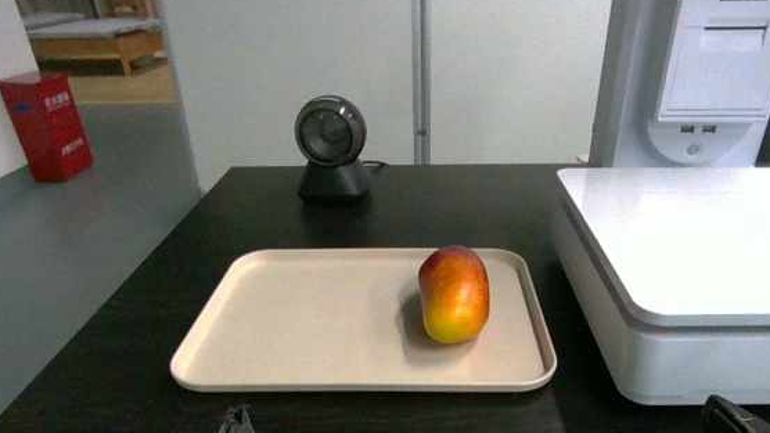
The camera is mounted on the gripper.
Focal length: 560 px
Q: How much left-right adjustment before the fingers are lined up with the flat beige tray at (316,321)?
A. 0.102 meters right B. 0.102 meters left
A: B.
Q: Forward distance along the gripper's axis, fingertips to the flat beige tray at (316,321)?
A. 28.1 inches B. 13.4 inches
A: B.
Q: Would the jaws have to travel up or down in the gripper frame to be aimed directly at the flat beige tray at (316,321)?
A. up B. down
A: B.
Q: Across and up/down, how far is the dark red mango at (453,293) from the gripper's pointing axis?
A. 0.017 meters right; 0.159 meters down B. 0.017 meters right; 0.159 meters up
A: A.
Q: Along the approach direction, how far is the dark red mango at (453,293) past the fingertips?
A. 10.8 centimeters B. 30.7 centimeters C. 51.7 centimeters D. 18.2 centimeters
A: B.
